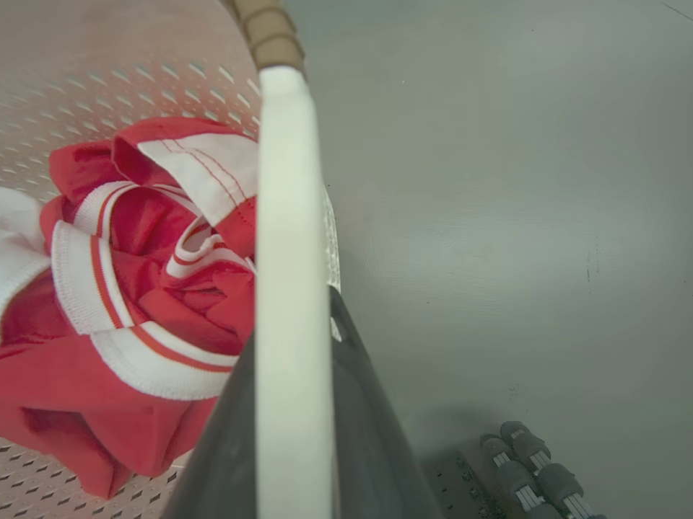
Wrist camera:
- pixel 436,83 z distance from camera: 15.0 in
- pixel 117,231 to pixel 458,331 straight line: 11.6 in
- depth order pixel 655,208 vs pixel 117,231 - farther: Pixel 655,208
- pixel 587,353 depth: 12.9 in
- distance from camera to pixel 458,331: 13.5 in
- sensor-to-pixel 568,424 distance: 12.7 in
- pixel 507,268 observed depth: 13.7 in
